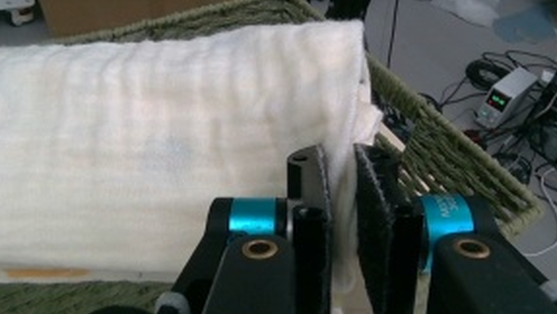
Query: please estimate depth for the point at (111, 252)
[mm] Format: JSON
Result: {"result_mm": 166}
Query: please estimate depth for the point at (336, 188)
[mm] Format: JSON
Result: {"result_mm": 115}
Query: please estimate depth for the point at (109, 20)
[mm] Format: JSON
Result: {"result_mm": 1621}
Query: please estimate depth for the point at (466, 82)
[mm] Format: JSON
Result: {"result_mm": 1659}
Query: please estimate depth for the point at (12, 194)
[mm] Format: JSON
Result: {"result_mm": 169}
